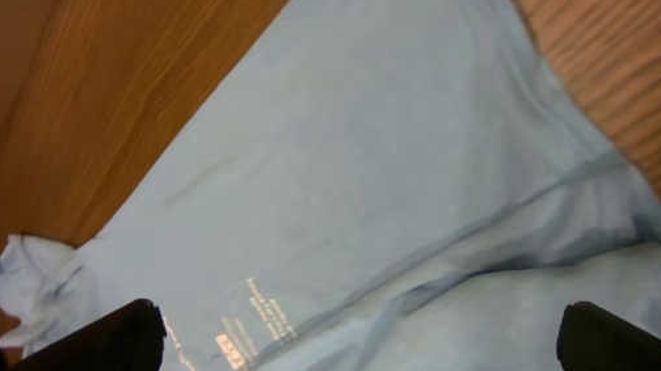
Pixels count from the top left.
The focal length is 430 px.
In this image, the depth of pixel (365, 257) is roughly 28 cm.
Pixel (154, 59) sits deeper in the scene than pixel (607, 240), by 16 cm.
The distance from the camera to pixel (220, 13) is 32 cm.
The range from the camera to pixel (638, 213) is 20 cm.
